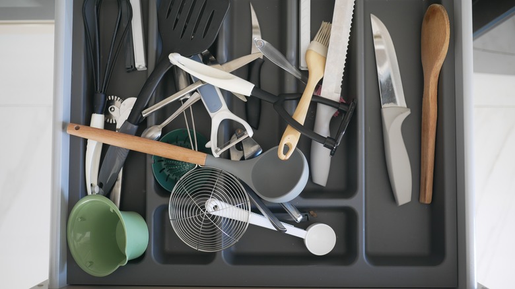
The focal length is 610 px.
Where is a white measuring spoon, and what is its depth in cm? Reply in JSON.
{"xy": [309, 235], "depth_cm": 78.0}
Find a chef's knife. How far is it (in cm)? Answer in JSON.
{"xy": [391, 111], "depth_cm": 78.6}
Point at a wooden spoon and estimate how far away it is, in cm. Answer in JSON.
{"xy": [431, 79], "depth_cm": 77.7}
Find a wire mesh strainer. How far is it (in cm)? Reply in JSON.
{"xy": [198, 214], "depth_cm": 78.9}
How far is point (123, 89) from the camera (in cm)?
82.2
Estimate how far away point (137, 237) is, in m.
0.749
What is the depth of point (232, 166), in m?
0.769
